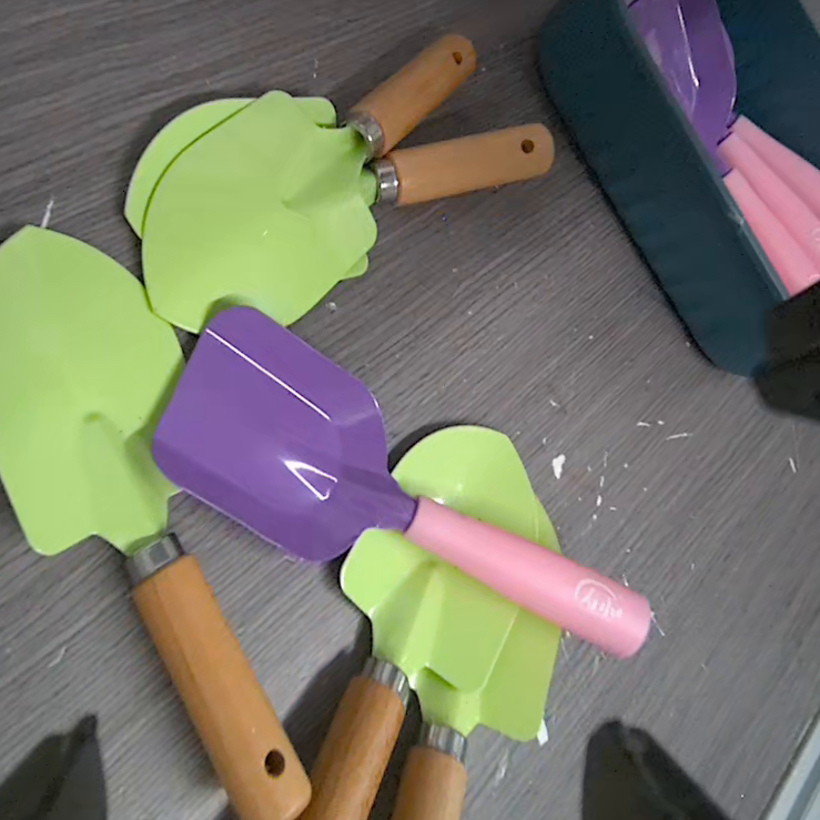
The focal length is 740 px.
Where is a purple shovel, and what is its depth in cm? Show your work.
Position in the image: (270, 433)
Opposite edges: (182, 374), (572, 634)
Size in the image = sqrt((572 - 182)**2 + (634 - 374)**2) = 469 px
True size ~ 17.5 cm
Depth = focal length * true size / size in the image = 740 * 17.5 / 469 = 27.6 cm
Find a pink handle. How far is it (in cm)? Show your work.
Position in the image: (536, 577)
Opposite edges: (413, 519), (647, 635)
Size in the image = sqrt((647 - 413)**2 + (635 - 519)**2) = 261 px
True size ~ 9.8 cm
Depth = focal length * true size / size in the image = 740 * 9.8 / 261 = 27.8 cm
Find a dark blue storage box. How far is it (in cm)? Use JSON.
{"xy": [639, 147], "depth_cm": 35.7}
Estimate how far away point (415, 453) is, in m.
0.299
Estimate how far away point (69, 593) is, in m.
0.234
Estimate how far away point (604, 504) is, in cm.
34.9
